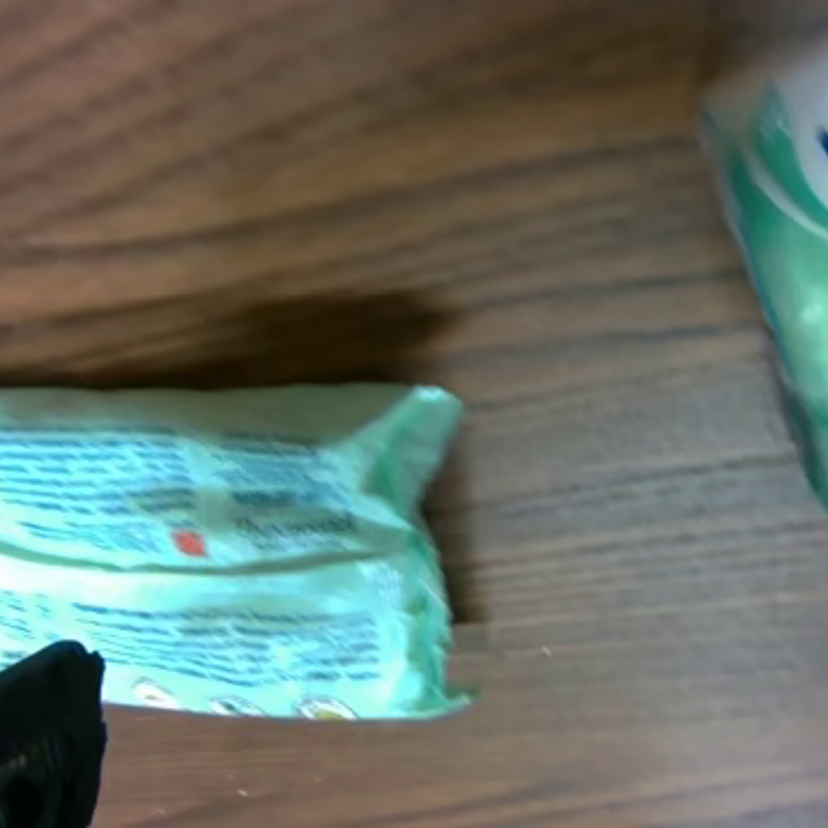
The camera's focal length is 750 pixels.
the green packet at pixel 180,527 distance (gripper tips) (inches): 3
